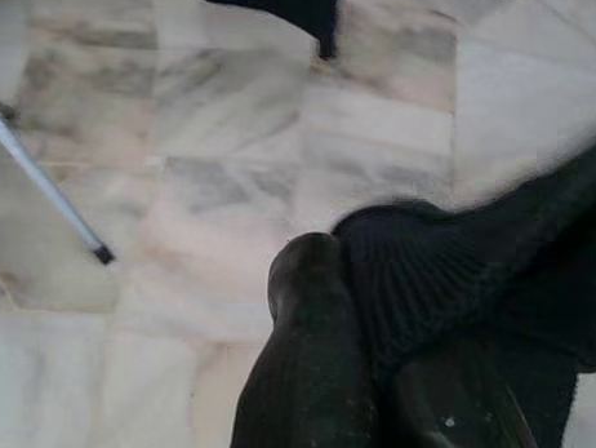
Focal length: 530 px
Given the point at (418, 128) and the point at (106, 316), the farther one from the lens is the point at (418, 128).
As far as I can tell, the point at (226, 363) is 801 mm from the camera.
Looking at the point at (45, 61) and the point at (85, 198), what sits nearer the lens is the point at (85, 198).
The point at (234, 114) is at a depth of 1063 mm.
The point at (361, 371) lies at roughly 59 mm from the camera.
Between the point at (226, 363) and the point at (418, 128), the distance is 566 mm.
The actual distance between the point at (361, 371) and the point at (234, 114) is close to 1040 mm.
